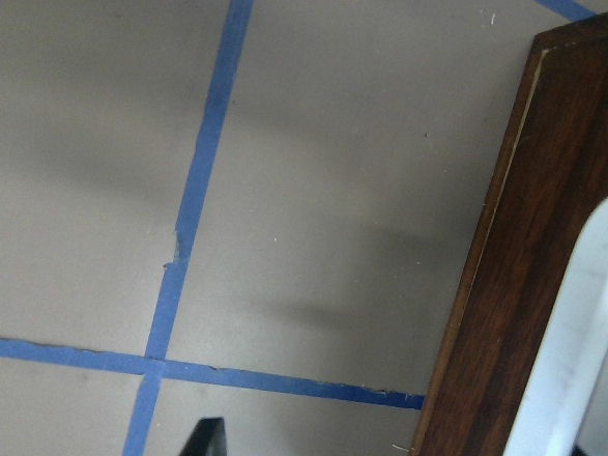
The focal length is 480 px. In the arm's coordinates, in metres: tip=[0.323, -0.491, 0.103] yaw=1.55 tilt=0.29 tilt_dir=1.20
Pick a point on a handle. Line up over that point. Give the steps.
Handle: pixel (589, 311)
Spot straight below the gripper: (302, 321)
Gap right in the picture ≈ 0.056 m
Gap up in the picture ≈ 0.043 m
Picture right, in the arm's axes = (cos(yaw), sin(yaw)) = (cos(1.55), sin(1.55)) = (0.021, 1.000)
Picture up, in the arm's axes = (-sin(yaw), cos(yaw)) = (-1.000, 0.021)
Move = gap right × picture right + gap up × picture up = 0.056 × (0.021, 1.000) + 0.043 × (-1.000, 0.021) = (-0.042, 0.057) m
Goal = tip + move = (0.323, -0.491) + (-0.042, 0.057) = (0.281, -0.434) m
Length of the move = √((-0.042)² + 0.057²) = 0.071 m
Lined up already (within 0.02 m)? 0.071 ≥ 0.02, so no
